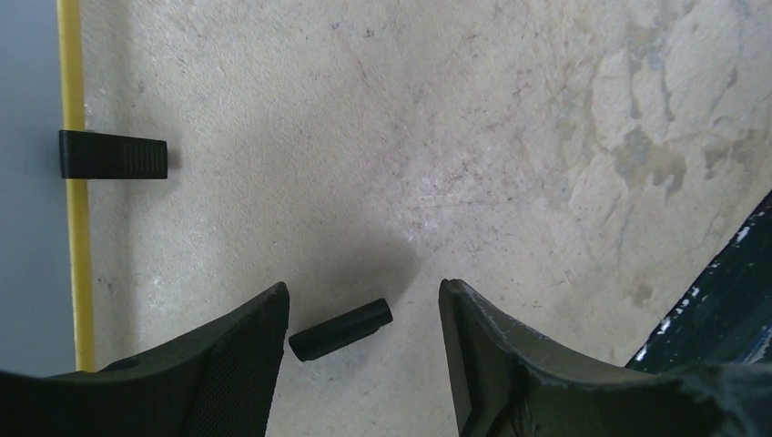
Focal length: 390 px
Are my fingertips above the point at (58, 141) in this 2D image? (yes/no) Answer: no
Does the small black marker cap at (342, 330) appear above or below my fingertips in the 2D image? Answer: below
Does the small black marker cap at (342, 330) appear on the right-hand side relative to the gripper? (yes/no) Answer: no
